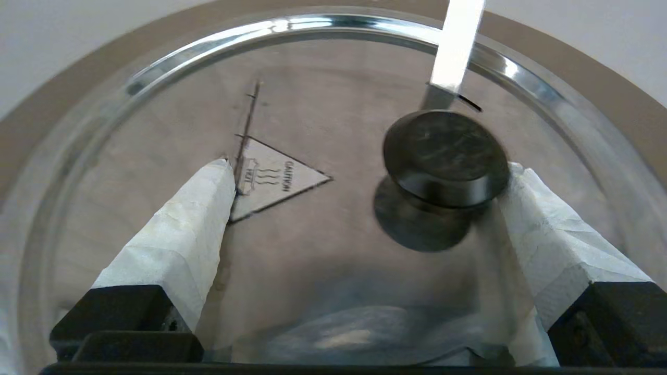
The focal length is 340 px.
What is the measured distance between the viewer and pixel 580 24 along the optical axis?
20.7cm

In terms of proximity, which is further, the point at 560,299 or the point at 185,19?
the point at 185,19

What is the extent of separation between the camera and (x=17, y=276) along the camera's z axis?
0.108 meters

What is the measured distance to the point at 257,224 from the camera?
0.411ft

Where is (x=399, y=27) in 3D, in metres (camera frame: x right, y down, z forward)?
(0.038, -0.095, 0.195)

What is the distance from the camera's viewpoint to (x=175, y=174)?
139 millimetres

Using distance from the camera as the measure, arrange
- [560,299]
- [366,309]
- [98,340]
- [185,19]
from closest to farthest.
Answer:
[98,340], [560,299], [366,309], [185,19]

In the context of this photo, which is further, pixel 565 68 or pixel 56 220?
pixel 565 68

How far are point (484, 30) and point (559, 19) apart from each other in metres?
0.056

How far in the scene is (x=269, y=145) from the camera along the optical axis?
149 millimetres

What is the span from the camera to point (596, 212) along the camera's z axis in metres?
0.132

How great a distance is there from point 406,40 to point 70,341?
196 mm

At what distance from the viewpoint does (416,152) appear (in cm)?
11.5

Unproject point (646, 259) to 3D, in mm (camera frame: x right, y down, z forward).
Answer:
(108, 23, 116)

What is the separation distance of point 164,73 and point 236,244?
10.6 centimetres

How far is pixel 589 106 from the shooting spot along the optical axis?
0.521 feet

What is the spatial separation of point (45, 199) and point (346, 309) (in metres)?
0.119

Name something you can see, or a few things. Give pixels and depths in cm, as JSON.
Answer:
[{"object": "black knob", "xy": [445, 155], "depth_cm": 11.5}]
